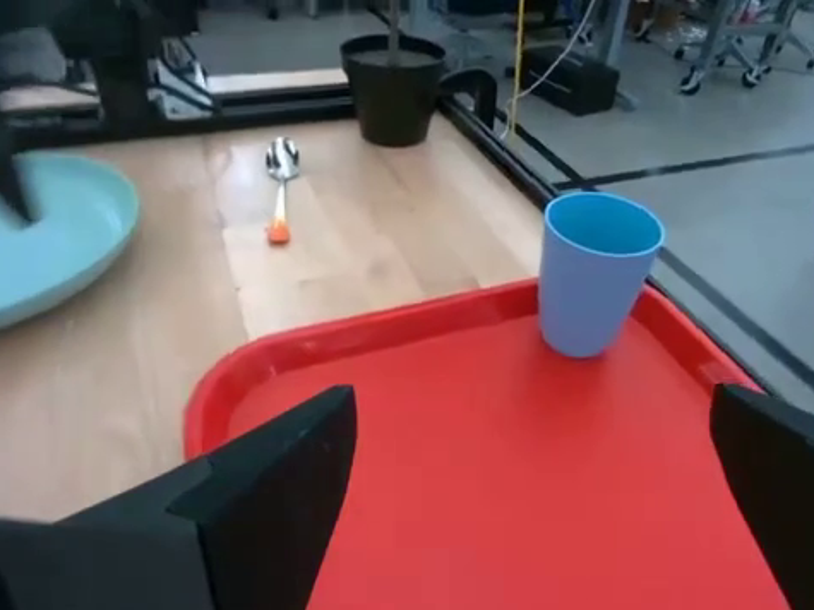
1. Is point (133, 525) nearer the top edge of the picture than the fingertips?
No.
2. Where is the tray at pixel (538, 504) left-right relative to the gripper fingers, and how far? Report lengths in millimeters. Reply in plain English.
Taken left-right from the claw, the tray at pixel (538, 504) is located 23 mm right.
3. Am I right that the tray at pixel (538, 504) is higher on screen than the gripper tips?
No.
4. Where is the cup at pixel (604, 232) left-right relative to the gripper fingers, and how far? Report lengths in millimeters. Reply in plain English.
Taken left-right from the claw, the cup at pixel (604, 232) is located 77 mm right.
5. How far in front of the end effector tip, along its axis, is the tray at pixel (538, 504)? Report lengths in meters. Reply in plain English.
Looking down the gripper's axis, the fingertips are behind the tray at pixel (538, 504) by 0.16 m.
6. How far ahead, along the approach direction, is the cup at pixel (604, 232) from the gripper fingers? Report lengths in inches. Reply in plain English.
Looking down the gripper's axis, the fingertips are behind the cup at pixel (604, 232) by 11 in.
